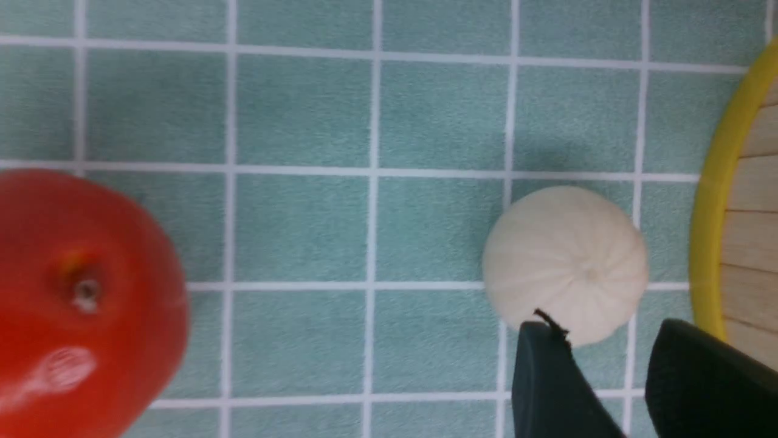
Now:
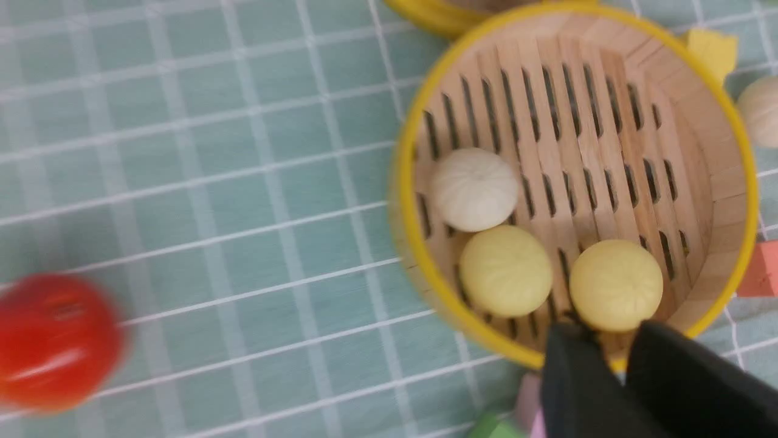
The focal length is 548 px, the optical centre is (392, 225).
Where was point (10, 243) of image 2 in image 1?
[13, 78]
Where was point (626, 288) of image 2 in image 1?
out of view
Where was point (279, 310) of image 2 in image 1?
[469, 318]
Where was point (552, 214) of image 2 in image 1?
out of view
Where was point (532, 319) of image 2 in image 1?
out of view
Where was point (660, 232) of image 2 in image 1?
out of view
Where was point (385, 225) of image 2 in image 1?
[688, 214]
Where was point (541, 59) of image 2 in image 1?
out of view
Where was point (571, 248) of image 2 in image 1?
out of view
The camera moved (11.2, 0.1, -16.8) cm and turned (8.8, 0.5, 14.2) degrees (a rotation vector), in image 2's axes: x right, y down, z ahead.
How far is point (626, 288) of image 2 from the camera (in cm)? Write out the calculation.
In image 1: out of view, so can't triangulate
Depth by eye ≈ 31.7 cm
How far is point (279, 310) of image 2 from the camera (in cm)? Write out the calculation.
In image 1: (469, 318)
Lens distortion: small
With the camera's turn undone = (469, 318) rotated by (-8.8, -0.5, -14.2) degrees = (499, 384)
Parallax in x = 499 - 279 = 220 px
Pixels from centre = 499 - 392 = 107 px
Depth = (focal length × move right - pixels from centre × move ahead) / parallax = (548 × 11.2 - 107 × (-16.8)) / 220 = (6137.6 - (-1797.6)) / 220 = 7935.2 / 220 = 36.1 cm
